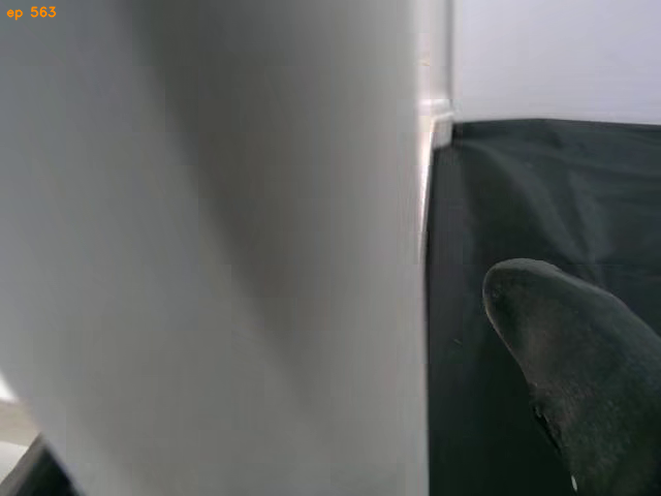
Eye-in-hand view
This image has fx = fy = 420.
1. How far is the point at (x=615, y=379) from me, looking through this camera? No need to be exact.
Approximately 66 millimetres.
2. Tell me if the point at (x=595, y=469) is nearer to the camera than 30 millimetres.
No.
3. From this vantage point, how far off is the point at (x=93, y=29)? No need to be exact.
Approximately 133 millimetres.
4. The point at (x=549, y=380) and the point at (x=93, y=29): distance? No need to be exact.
Approximately 158 millimetres.
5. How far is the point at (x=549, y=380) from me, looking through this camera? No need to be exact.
Approximately 75 millimetres.
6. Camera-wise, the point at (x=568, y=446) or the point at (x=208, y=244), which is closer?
The point at (x=568, y=446).
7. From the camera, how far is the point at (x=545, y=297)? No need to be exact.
Approximately 81 millimetres.
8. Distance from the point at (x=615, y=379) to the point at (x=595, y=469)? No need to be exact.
Approximately 14 millimetres.
